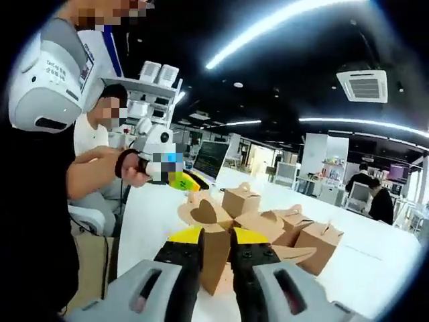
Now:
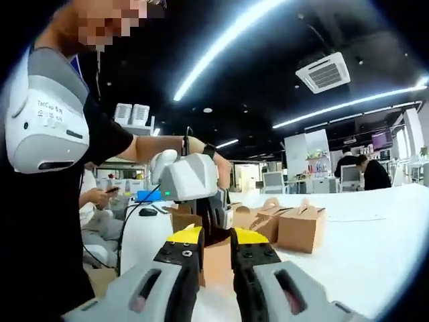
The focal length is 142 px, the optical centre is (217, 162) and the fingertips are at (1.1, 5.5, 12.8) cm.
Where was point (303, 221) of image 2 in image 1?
[324, 243]
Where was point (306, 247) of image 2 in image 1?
[315, 268]
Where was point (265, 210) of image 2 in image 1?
[288, 216]
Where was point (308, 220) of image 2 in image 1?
[329, 244]
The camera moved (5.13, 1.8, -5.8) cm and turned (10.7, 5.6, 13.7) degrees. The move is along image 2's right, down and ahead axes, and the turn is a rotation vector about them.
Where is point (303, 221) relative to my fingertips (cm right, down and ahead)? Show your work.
Same point in image 1: (324, 243)
Lens distortion: too large to triangulate
Estimated depth ≈ 23.8 cm
Right of the camera ≈ 18.2 cm
Down from the camera ≈ 12.5 cm
Offset = (right, down, depth) − fingertips = (18.2, 12.5, 23.8) − (1.1, 5.5, 12.8) = (17.1, 7.0, 11.0) cm
Between the fingers? no
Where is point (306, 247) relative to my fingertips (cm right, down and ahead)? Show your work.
Same point in image 1: (315, 268)
Lens distortion: too large to triangulate
Estimated depth ≈ 21.8 cm
Right of the camera ≈ 19.3 cm
Down from the camera ≈ 18.5 cm
Offset = (right, down, depth) − fingertips = (19.3, 18.5, 21.8) − (1.1, 5.5, 12.8) = (18.2, 13.0, 9.0) cm
Between the fingers? no
